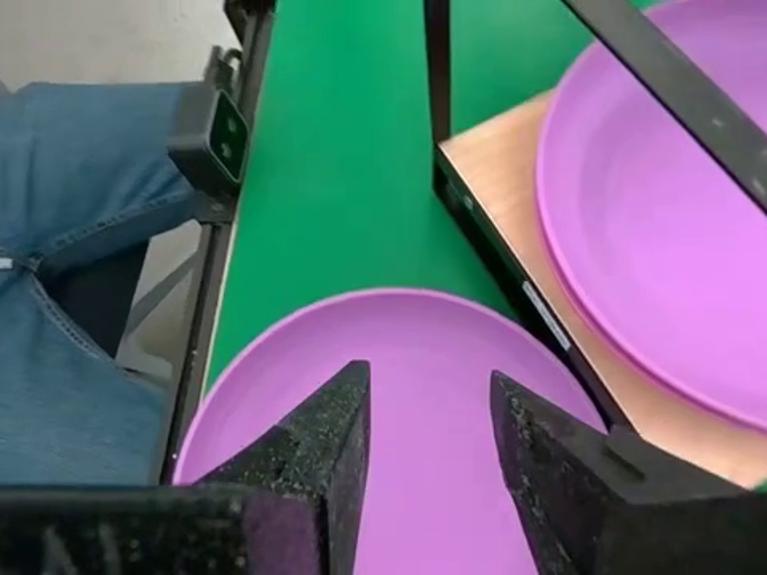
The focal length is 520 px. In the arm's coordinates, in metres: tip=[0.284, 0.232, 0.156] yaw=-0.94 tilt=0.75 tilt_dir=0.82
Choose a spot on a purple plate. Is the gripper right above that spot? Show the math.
Purple plate: at (440, 524)
Where the gripper would land: (448, 444)
Gap right in the picture: about -0.005 m
Gap up in the picture: about -0.034 m
Picture right, in the arm's axes = (cos(yaw), sin(yaw)) = (cos(-0.94), sin(-0.94)) = (0.590, -0.808)
Picture up, in the arm's axes = (-sin(yaw), cos(yaw)) = (0.808, 0.590)
Move = gap right * picture right + gap up * picture up = -0.005 * (0.590, -0.808) + (-0.034) * (0.808, 0.590) = (-0.030, -0.016) m
Target = tip + move = (0.284, 0.232) + (-0.030, -0.016) = (0.254, 0.216) m
Length of the move = sqrt((-0.030)^2 + (-0.016)^2) = 0.034 m
Lined up (within 0.02 m)? 0.034 >= 0.02, so no
